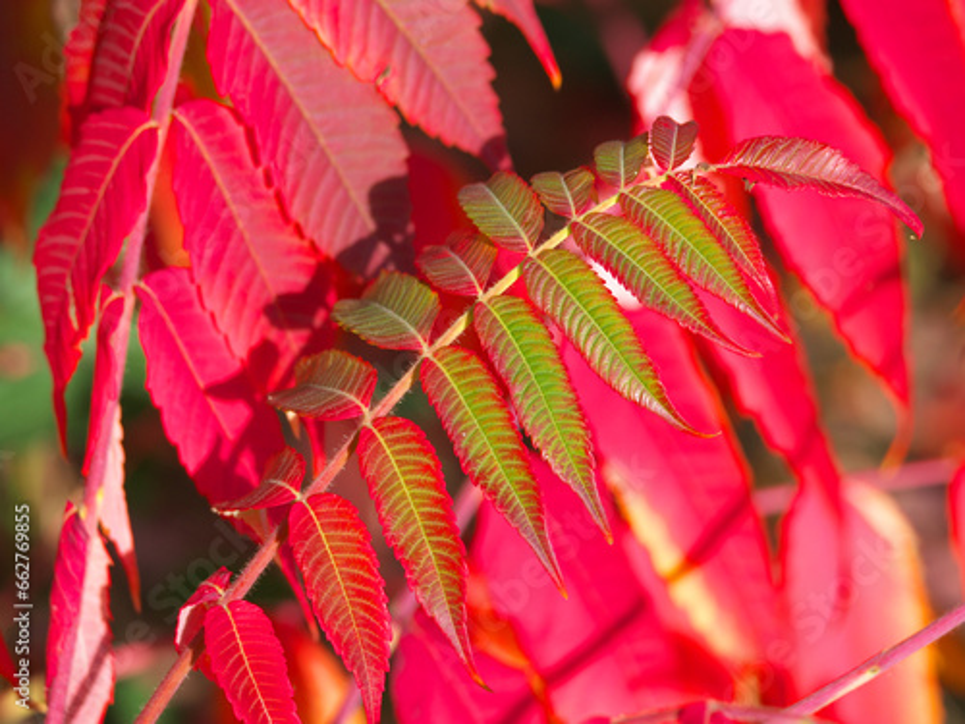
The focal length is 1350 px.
Q1. Any idea how wide the pointed leaflet at pixel [815, 221] is in cm?
A1. Around 3.2 cm.

Q2. The green leaf at pixel [419, 522] is how far from the camera in cm?
A2. Around 24.8 cm.

Q3. Estimate, in the real 3D scene, the distance from the pointed leaflet at pixel [815, 221] to the green leaf at pixel [419, 522]. Measure in cm.
A3. Around 13.9 cm.

Q4. Please, the length of the green leaf at pixel [419, 522] in cm?
A4. Around 5.2 cm.

